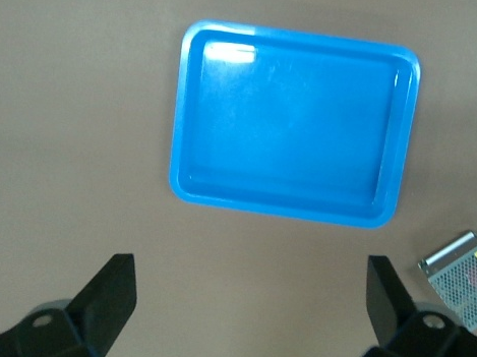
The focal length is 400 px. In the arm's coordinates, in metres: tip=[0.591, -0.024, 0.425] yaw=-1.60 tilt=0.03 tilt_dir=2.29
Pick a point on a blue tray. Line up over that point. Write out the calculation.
Blue tray: pixel (291, 126)
Spot straight below the gripper: (276, 138)
Offset right in the picture ≈ 0.022 m
Offset up in the picture ≈ 0.018 m
Picture right, in the arm's axes = (cos(yaw), sin(yaw)) = (cos(-1.60), sin(-1.60)) = (-0.029, -1.000)
Picture up, in the arm's axes = (-sin(yaw), cos(yaw)) = (1.000, -0.029)
Move = offset right × picture right + offset up × picture up = 0.022 × (-0.029, -1.000) + 0.018 × (1.000, -0.029) = (0.017, -0.023) m
Target = tip + move = (0.591, -0.024) + (0.017, -0.023) = (0.608, -0.047) m
Distance to move = √(0.017² + (-0.023)²) = 0.029 m
Lined up before moving (within 0.02 m)? 0.029 ≥ 0.02, so no
